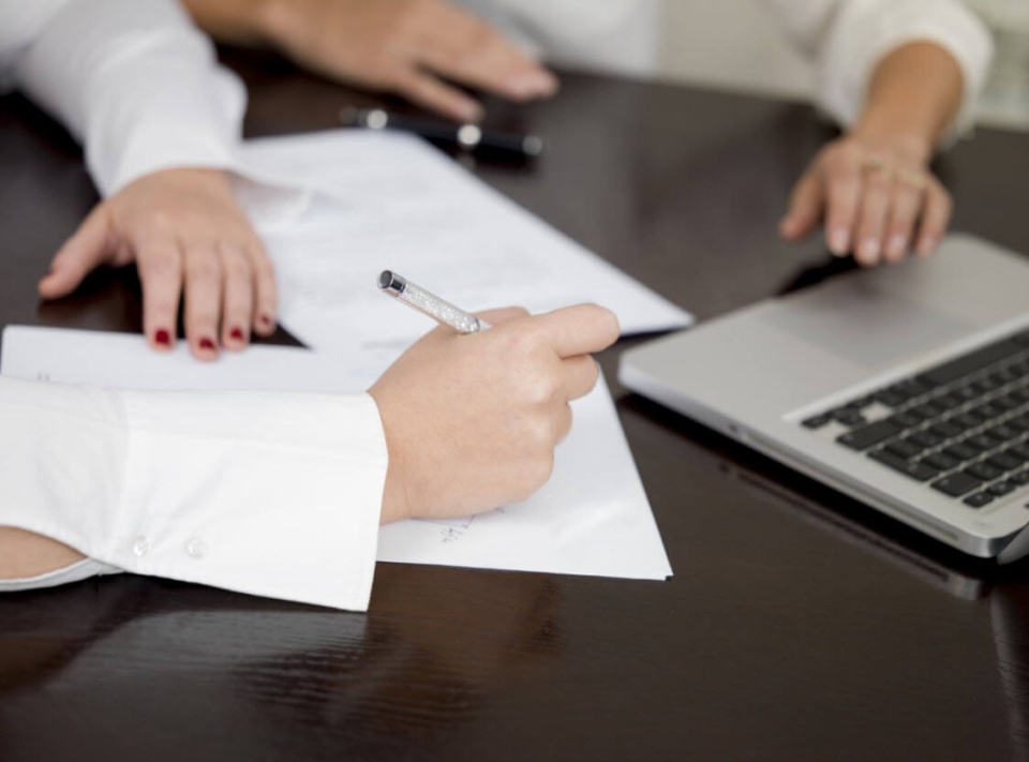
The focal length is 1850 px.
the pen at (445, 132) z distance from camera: 118.2 cm
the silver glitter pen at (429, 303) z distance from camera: 75.2 cm
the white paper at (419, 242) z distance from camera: 101.3 cm
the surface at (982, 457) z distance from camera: 81.7 cm
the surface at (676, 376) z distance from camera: 87.0 cm
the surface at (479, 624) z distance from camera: 71.5 cm
